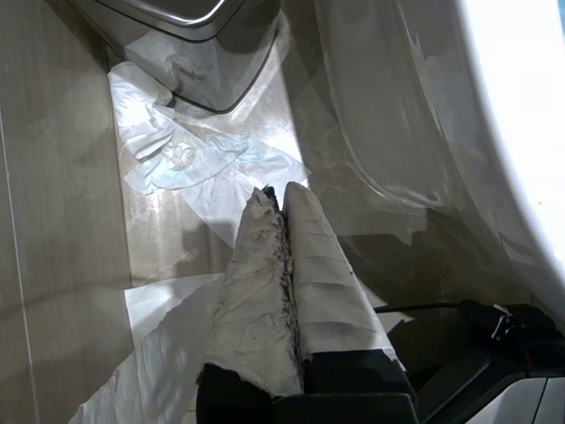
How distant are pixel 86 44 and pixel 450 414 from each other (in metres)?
0.62

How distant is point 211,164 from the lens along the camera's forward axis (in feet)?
2.00

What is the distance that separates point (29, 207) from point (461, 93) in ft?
1.21

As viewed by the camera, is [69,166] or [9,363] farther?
[69,166]

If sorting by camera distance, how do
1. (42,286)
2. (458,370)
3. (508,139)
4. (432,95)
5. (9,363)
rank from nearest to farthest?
(508,139) → (432,95) → (9,363) → (42,286) → (458,370)

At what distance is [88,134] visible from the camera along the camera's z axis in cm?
51.2

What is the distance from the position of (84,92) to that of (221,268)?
1.029ft

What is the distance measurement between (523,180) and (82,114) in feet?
1.58

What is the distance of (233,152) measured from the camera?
2.021ft

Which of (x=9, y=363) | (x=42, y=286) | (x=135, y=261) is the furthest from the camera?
(x=135, y=261)

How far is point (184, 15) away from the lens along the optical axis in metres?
0.31

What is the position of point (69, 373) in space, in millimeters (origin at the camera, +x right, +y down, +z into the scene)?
(-228, 172, 407)

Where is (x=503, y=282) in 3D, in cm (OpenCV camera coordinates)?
(33.6, 10.9, 65.2)

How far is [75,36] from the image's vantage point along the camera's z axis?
19.50 inches

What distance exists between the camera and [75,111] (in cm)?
48.1

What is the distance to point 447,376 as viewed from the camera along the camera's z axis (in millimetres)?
447

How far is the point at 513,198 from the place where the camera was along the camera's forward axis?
211 mm

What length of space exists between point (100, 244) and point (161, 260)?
117mm

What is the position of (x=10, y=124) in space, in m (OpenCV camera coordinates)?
(-0.246, -0.080, 0.346)

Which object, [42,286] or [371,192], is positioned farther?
[371,192]

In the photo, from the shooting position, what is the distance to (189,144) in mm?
597

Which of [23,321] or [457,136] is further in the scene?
[23,321]

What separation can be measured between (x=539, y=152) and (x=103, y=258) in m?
0.49
